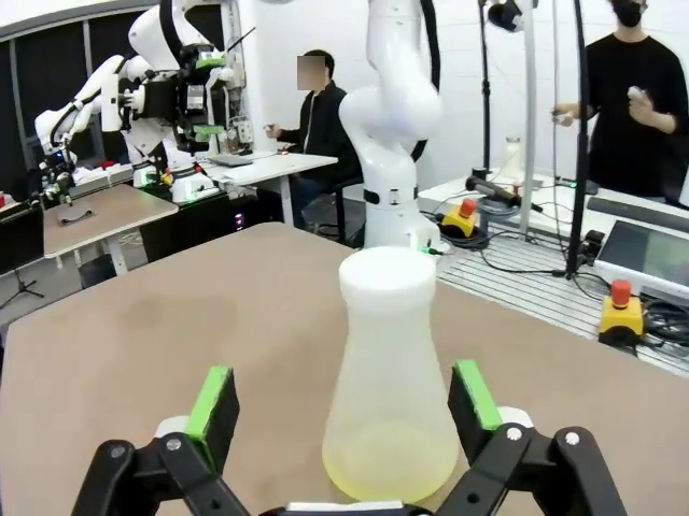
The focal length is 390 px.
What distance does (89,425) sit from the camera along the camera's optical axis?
313 mm

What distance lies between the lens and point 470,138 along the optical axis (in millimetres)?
2687

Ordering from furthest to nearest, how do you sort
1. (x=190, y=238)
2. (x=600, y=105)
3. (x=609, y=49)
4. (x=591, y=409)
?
(x=190, y=238) → (x=600, y=105) → (x=609, y=49) → (x=591, y=409)

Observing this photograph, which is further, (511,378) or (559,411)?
(511,378)

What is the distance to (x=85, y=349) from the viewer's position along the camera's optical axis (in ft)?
1.44

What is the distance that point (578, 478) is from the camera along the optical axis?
0.07 meters

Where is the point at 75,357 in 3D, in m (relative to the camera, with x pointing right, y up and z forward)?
(-0.353, -0.123, 0.421)

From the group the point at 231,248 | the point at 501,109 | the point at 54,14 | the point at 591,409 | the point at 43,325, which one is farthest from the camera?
the point at 54,14

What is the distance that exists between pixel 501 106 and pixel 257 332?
259.1 cm

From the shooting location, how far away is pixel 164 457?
0.291ft

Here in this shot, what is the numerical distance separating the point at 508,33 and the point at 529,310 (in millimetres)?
2322

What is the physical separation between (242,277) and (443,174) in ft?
8.84

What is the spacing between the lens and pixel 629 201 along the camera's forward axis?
3.524 ft

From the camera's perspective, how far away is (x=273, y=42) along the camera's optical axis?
12.410ft

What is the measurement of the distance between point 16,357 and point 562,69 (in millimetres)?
2810

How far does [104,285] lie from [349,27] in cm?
332.3

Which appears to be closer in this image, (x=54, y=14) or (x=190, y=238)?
(x=190, y=238)

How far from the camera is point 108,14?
10.211 feet

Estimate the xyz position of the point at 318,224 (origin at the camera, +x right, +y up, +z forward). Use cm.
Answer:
(-19.0, 31.9, 304.4)

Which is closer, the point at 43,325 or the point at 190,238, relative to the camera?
the point at 43,325

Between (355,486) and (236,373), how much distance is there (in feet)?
0.64

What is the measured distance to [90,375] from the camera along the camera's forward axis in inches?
15.21

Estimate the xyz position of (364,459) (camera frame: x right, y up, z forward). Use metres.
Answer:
(0.014, -0.124, 0.227)
